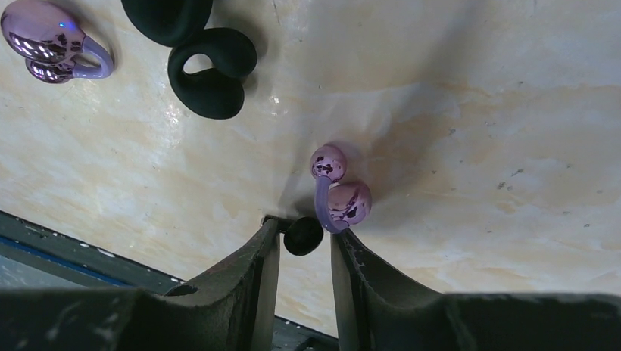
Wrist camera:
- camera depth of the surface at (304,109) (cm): 10
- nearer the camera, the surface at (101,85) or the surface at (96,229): surface at (101,85)
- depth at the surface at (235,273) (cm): 8
